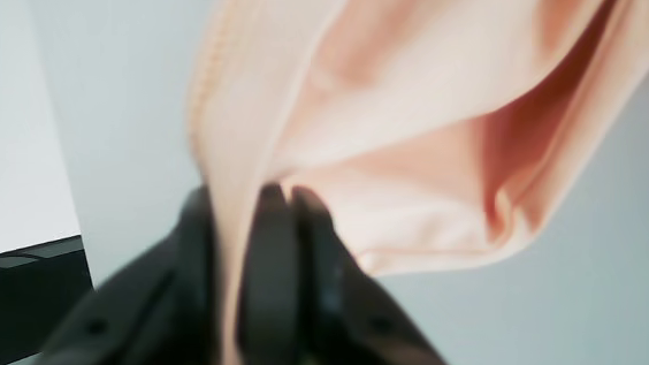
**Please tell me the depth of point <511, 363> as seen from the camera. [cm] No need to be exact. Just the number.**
22

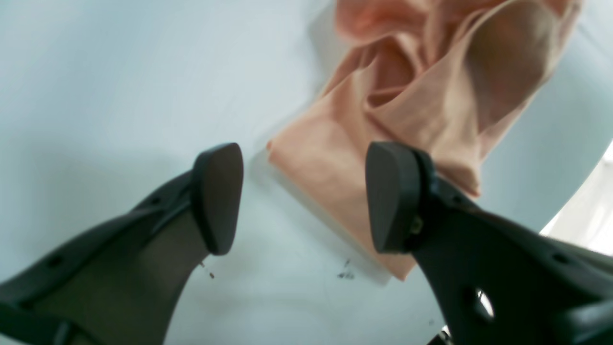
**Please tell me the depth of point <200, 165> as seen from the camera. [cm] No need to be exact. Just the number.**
9

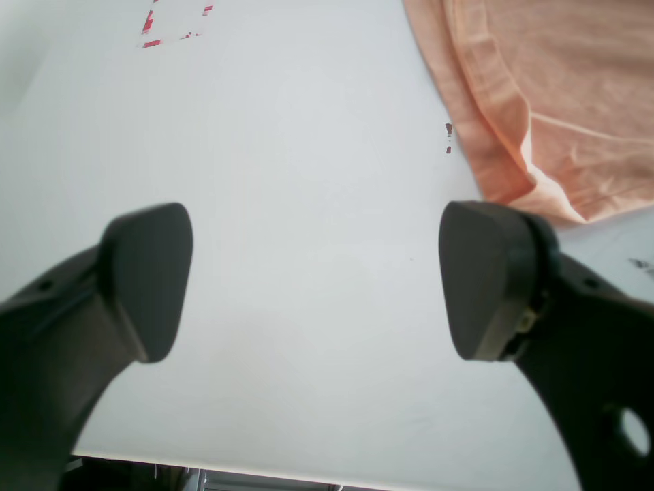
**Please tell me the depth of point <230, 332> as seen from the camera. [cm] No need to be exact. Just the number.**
22

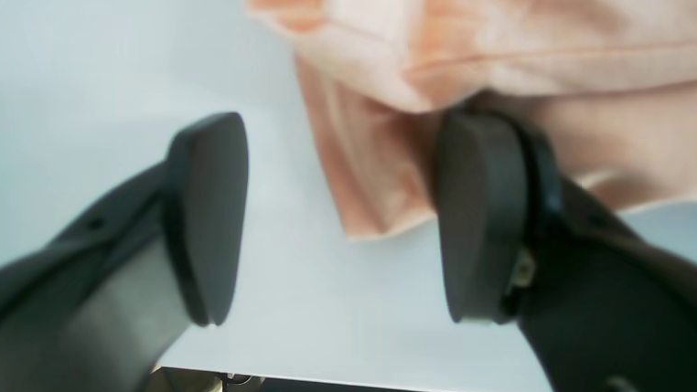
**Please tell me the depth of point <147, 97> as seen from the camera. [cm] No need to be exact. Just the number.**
16

